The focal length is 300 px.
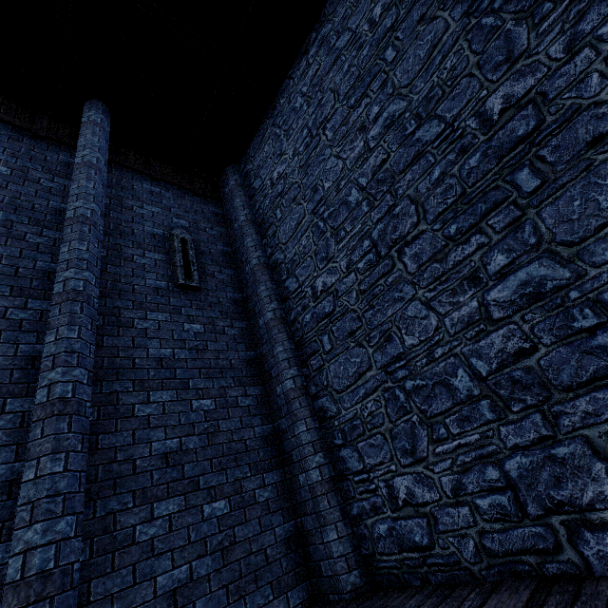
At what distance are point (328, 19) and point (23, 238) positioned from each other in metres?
7.37

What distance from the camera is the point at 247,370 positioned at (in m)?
5.97

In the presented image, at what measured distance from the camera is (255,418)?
546cm

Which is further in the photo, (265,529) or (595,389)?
(265,529)

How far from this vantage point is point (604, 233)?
2793 mm

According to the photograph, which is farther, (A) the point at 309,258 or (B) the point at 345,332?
(A) the point at 309,258

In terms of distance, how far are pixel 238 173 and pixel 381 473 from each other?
8228mm

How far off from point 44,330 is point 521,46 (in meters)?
7.12

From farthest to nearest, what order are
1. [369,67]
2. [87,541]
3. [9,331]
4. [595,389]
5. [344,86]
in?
[344,86], [369,67], [9,331], [87,541], [595,389]

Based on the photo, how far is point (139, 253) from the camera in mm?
6082

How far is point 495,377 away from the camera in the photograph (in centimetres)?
331

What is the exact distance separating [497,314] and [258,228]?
19.0 feet

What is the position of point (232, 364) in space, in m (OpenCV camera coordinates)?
(-1.38, 1.16, 5.85)

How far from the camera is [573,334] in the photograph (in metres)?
2.87

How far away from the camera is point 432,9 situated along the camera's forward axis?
4.55m

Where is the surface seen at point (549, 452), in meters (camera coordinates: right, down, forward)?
(2.33, 1.41, 2.89)

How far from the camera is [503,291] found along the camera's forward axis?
11.0 feet

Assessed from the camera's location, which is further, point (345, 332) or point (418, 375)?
point (345, 332)

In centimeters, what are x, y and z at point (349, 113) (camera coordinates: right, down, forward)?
(84, -355, 567)

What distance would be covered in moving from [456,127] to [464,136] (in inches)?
7.8

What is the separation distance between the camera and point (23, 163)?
570cm

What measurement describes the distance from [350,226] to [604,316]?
138 inches

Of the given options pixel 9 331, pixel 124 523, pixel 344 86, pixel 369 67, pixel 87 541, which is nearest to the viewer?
pixel 87 541
